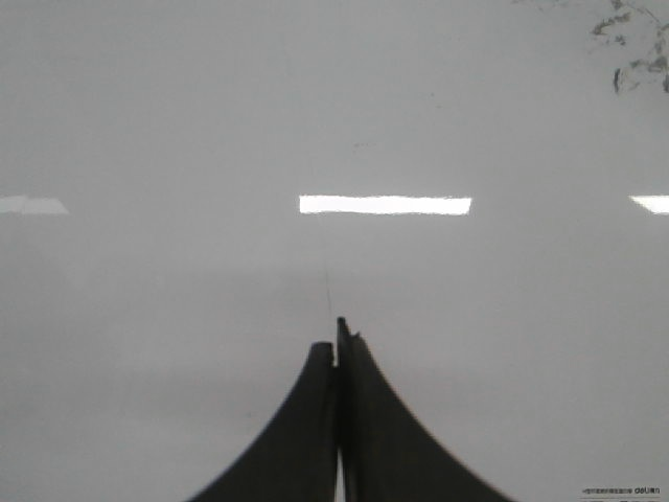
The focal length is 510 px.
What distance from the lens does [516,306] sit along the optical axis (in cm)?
31.2

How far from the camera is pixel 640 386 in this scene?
0.312m

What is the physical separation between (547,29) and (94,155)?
289 mm

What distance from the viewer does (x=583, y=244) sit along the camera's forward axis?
309mm

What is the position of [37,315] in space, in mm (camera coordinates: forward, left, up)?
(323, 183, -47)

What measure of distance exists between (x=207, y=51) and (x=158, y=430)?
0.237m

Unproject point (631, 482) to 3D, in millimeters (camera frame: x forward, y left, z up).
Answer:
(314, -182, -147)

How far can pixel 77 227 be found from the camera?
0.322 metres

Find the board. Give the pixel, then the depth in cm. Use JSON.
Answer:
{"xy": [158, 105], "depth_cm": 32.1}

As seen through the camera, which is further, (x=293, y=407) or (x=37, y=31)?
(x=37, y=31)

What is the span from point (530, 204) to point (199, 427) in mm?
244

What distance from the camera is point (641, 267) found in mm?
309

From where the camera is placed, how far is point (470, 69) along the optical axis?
31.5cm

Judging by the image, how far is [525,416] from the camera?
315mm

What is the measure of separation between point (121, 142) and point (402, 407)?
0.950 ft

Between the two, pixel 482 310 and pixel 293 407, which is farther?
pixel 482 310

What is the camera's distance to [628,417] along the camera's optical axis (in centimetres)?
31.3
